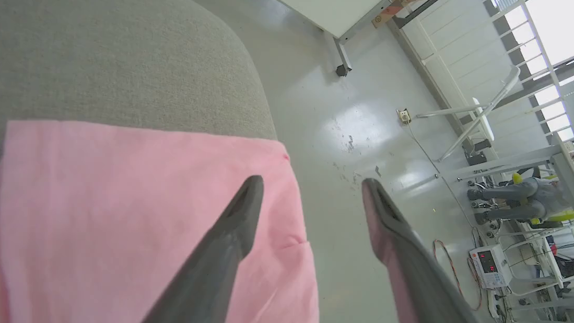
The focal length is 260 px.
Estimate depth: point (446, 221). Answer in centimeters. I'd say 155.9 centimeters.
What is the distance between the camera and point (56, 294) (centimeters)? 12.8 centimeters from the camera.
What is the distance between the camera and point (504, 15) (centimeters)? Somewhere near 218.9 centimeters.
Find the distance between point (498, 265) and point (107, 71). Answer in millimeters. 2178 millimeters
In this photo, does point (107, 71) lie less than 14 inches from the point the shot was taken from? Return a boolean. true
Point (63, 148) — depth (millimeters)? I'd say 154 millimeters.
